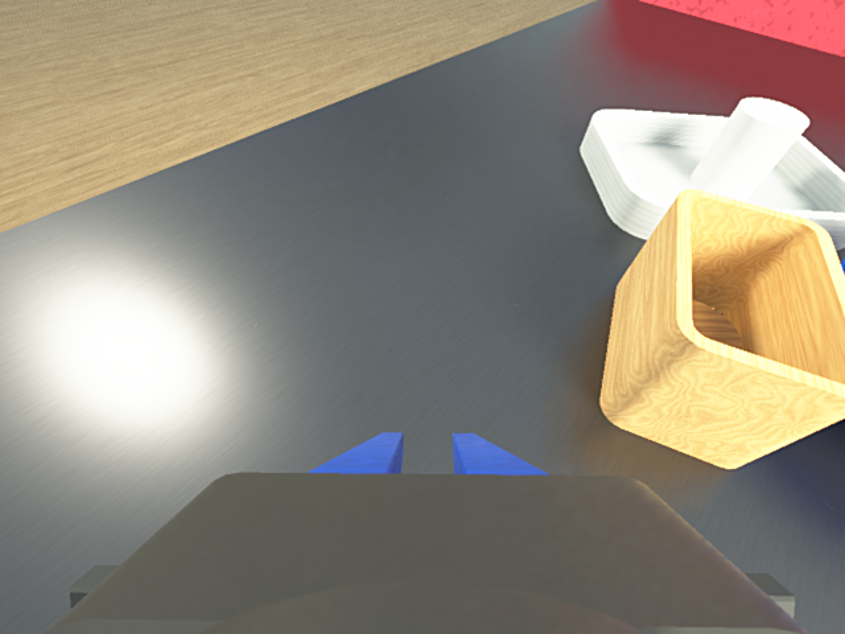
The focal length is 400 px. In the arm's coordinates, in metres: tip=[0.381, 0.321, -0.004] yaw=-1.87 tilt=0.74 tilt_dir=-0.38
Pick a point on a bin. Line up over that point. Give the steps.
Bin: pixel (770, 313)
Where the gripper would land if lowered straight down: (420, 478)
Gap right in the image ≈ 0.164 m
Gap up in the image ≈ 0.072 m
Image right, in the arm's axes = (cos(yaw), sin(yaw)) = (cos(-1.87), sin(-1.87)) = (-0.295, -0.956)
Image up, in the arm's axes = (-sin(yaw), cos(yaw)) = (0.956, -0.295)
Move = gap right * image right + gap up * image up = 0.164 * (-0.295, -0.956) + 0.072 * (0.956, -0.295) = (0.020, -0.178) m
Goal = tip + move = (0.381, 0.321) + (0.020, -0.178) = (0.401, 0.143) m
Length of the move = sqrt(0.020^2 + (-0.178)^2) = 0.179 m
Lined up before the move (within 0.02 m)? 0.179 >= 0.02, so no
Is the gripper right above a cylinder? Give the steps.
Cylinder: pixel (747, 148)
Where the gripper would land if lowered straight down: (420, 478)
Gap right in the image ≈ 0.218 m
Gap up in the image ≈ 0.212 m
Image right, in the arm's axes = (cos(yaw), sin(yaw)) = (cos(-1.87), sin(-1.87)) = (-0.295, -0.956)
Image up, in the arm's axes = (-sin(yaw), cos(yaw)) = (0.956, -0.295)
Move = gap right * image right + gap up * image up = 0.218 * (-0.295, -0.956) + 0.212 * (0.956, -0.295) = (0.138, -0.271) m
Goal = tip + move = (0.381, 0.321) + (0.138, -0.271) = (0.519, 0.050) m
Length of the move = sqrt(0.138^2 + (-0.271)^2) = 0.304 m
Lined up (within 0.02 m)? 0.304 >= 0.02, so no
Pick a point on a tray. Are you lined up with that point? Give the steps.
Tray: pixel (675, 159)
Where the gripper would land if lowered straight down: (420, 478)
Gap right in the image ≈ 0.210 m
Gap up in the image ≈ 0.265 m
Image right, in the arm's axes = (cos(yaw), sin(yaw)) = (cos(-1.87), sin(-1.87)) = (-0.295, -0.956)
Image up, in the arm's axes = (-sin(yaw), cos(yaw)) = (0.956, -0.295)
Move = gap right * image right + gap up * image up = 0.210 * (-0.295, -0.956) + 0.265 * (0.956, -0.295) = (0.191, -0.279) m
Goal = tip + move = (0.381, 0.321) + (0.191, -0.279) = (0.572, 0.042) m
Length of the move = sqrt(0.191^2 + (-0.279)^2) = 0.338 m
Lined up (within 0.02 m)? 0.338 >= 0.02, so no
